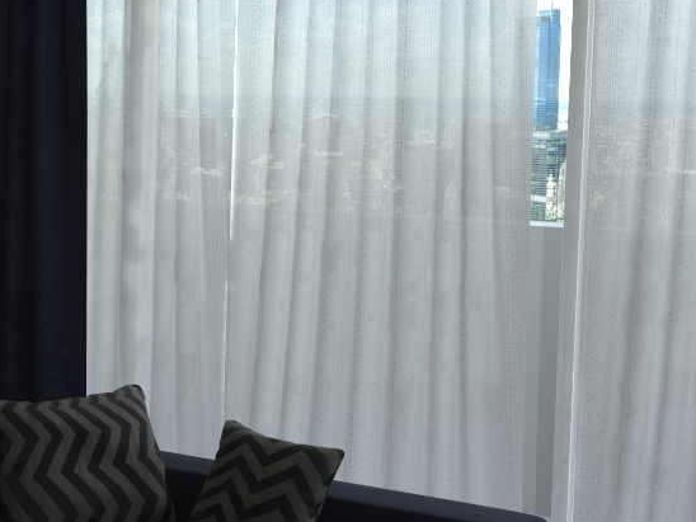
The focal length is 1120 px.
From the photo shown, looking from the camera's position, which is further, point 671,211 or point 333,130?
point 333,130

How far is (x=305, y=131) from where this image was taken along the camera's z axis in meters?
4.00

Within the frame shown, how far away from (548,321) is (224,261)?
3.90 ft

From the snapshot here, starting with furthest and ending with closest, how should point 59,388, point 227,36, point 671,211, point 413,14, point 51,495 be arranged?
point 59,388 > point 227,36 > point 413,14 > point 671,211 > point 51,495

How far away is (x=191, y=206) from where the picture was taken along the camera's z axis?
13.8 feet

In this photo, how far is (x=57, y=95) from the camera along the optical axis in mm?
4331

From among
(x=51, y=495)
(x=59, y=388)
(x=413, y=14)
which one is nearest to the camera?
(x=51, y=495)

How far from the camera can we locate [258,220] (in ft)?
13.6

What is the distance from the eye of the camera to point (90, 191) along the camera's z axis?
4.39m

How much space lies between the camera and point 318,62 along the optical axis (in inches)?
157

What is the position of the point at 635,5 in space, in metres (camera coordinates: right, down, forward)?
(0.90, -0.80, 3.54)

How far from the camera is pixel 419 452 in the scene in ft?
13.1

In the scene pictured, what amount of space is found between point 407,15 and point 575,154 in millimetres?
729

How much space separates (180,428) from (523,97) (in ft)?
5.81

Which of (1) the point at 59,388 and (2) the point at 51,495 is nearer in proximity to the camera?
(2) the point at 51,495

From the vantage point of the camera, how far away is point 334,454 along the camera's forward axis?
132 inches

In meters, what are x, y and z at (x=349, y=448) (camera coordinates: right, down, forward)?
(0.00, 0.66, 4.03)

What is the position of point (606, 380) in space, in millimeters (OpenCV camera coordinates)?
(819, 376, 3686)

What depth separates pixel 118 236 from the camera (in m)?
4.38

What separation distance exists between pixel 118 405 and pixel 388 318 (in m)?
1.00

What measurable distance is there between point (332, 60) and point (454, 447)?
1.42 m

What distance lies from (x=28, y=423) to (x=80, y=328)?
1096 millimetres

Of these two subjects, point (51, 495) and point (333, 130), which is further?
point (333, 130)
